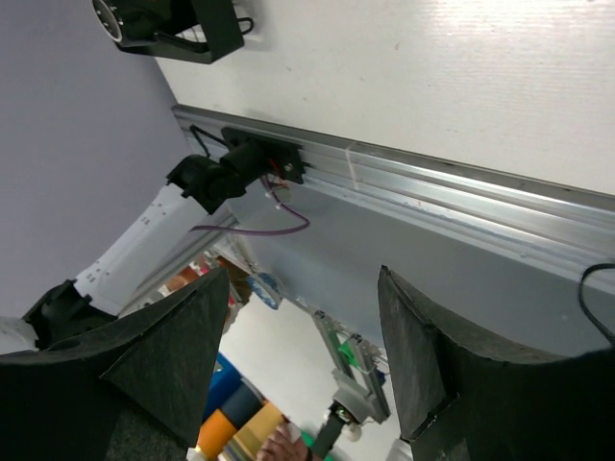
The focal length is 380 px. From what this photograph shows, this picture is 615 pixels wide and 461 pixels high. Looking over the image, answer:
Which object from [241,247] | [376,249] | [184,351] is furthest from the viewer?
[241,247]

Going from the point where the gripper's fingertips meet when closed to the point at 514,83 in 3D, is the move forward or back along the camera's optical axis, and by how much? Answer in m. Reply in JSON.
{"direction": "forward", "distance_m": 0.133}

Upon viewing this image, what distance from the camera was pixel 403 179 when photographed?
0.434 metres

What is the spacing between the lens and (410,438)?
9.6cm

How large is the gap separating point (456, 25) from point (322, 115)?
20.9cm

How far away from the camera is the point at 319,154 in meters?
0.520

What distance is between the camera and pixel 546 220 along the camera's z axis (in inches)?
13.16

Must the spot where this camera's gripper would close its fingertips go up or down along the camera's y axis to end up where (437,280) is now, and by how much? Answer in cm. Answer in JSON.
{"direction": "down", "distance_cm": 5.2}

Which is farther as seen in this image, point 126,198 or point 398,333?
point 126,198

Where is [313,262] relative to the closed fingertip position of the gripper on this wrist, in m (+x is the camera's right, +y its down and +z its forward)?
(0.004, 0.052, 0.629)

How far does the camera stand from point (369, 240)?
22.40 inches

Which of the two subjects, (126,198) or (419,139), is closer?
(419,139)

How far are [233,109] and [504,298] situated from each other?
485 millimetres

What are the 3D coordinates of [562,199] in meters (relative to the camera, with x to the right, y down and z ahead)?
(0.206, -0.024, 0.311)

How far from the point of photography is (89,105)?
0.694m

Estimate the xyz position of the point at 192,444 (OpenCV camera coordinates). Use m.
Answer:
(-0.035, 0.062, 0.107)

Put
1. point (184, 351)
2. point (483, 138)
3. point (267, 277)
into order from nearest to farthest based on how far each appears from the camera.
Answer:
point (184, 351)
point (483, 138)
point (267, 277)

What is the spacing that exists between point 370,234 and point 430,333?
1.568ft

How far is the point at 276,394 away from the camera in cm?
253.8

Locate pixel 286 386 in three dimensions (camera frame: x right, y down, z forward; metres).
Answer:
(-0.168, 0.957, 2.276)

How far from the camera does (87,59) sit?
669 millimetres

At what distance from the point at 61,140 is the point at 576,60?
77.0cm

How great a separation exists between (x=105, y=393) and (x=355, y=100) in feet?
1.296

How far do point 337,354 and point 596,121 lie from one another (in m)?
0.876

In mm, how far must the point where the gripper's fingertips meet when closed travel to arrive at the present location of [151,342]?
75

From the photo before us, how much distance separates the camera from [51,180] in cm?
68.8

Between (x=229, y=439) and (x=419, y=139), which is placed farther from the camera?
(x=229, y=439)
